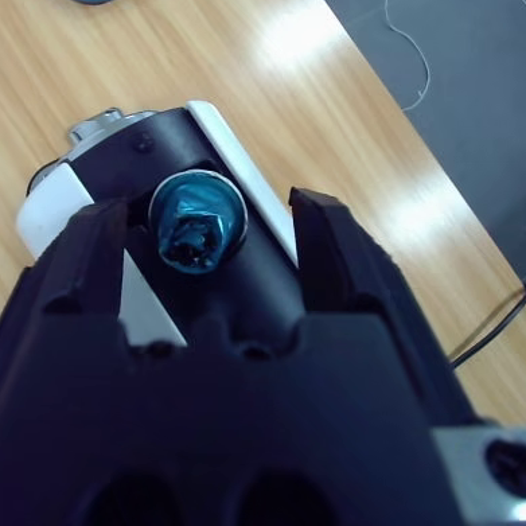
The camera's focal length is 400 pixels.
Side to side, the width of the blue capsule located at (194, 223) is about 0.033 m.
